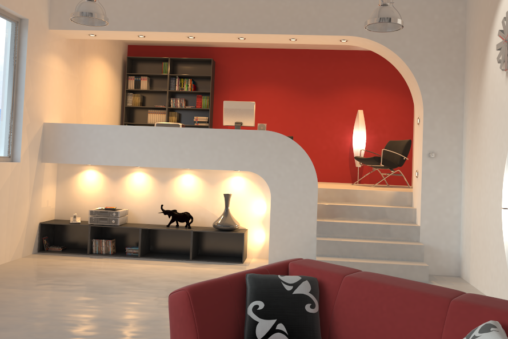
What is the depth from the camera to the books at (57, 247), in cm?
694.8
